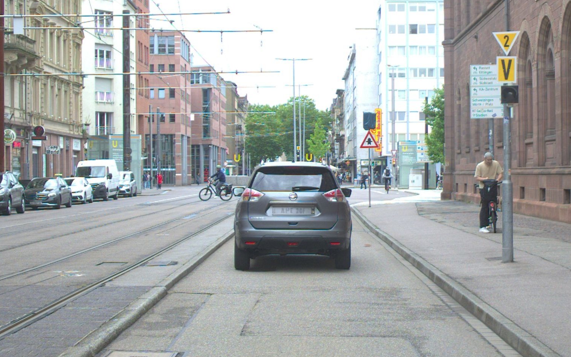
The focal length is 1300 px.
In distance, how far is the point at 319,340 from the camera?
1194 cm

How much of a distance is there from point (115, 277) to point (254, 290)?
2.26 meters

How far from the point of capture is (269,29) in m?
54.8

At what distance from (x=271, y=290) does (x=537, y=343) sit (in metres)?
6.32

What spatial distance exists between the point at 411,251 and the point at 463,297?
30.3 ft

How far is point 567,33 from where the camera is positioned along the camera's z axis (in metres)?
34.9

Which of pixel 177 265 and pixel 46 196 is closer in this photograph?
pixel 177 265

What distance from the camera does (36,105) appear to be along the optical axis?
76.9 m

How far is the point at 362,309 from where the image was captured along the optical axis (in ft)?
47.8

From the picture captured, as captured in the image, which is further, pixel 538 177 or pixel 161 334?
pixel 538 177

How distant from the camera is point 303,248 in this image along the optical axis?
19002mm

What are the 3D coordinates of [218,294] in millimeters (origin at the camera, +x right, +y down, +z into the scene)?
(-841, 1449, 16297)

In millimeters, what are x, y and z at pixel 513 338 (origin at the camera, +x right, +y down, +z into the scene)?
(2095, 1460, 11879)

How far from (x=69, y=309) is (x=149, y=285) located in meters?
2.80

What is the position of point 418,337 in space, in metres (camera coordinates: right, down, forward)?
(1.24, 1.46, 12.04)

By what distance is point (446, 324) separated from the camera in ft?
43.1

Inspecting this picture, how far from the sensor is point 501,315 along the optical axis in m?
13.0

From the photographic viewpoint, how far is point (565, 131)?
37518mm

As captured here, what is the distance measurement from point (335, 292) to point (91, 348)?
20.1ft

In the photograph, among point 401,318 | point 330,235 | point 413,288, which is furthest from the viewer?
point 330,235

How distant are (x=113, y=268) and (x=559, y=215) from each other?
1855 cm

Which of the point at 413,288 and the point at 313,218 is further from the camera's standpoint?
the point at 313,218

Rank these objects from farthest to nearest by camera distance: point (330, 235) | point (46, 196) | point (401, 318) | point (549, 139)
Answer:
point (46, 196)
point (549, 139)
point (330, 235)
point (401, 318)
